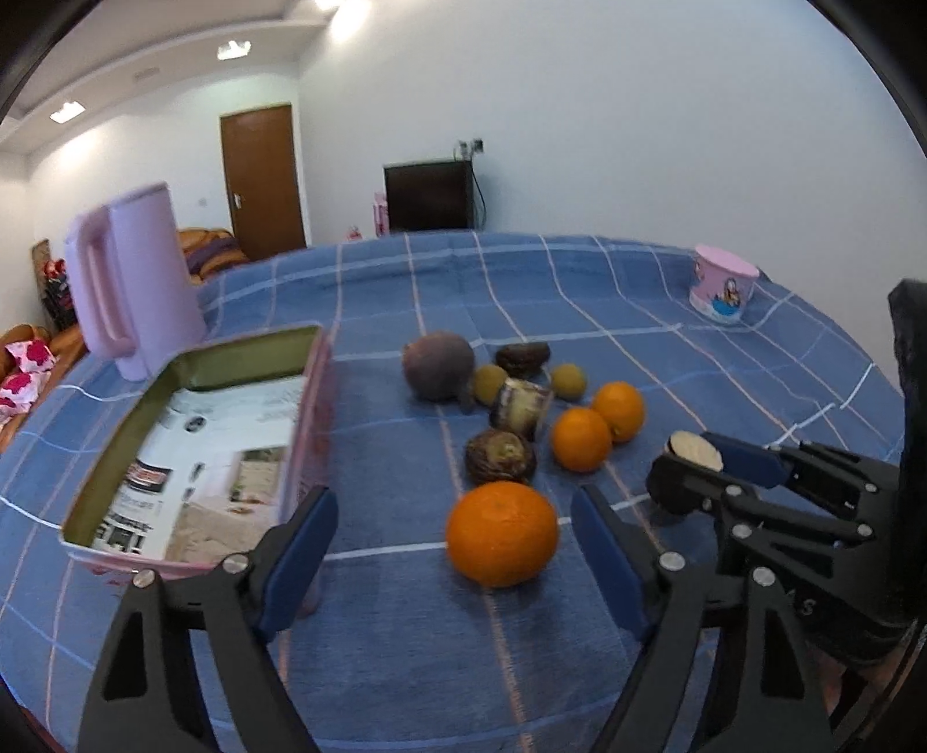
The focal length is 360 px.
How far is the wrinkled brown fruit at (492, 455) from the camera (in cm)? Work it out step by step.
Actual size ≈ 3.7 cm
Endpoints: (463, 458), (534, 452)
Apparent size = √((534 - 463)² + (458 - 452)²) = 71 px
Depth = focal length × actual size / apparent size = 360 × 3.7 / 71 = 18.8 cm
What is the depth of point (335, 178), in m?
2.718
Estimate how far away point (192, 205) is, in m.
2.634
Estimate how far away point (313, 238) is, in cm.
375.8
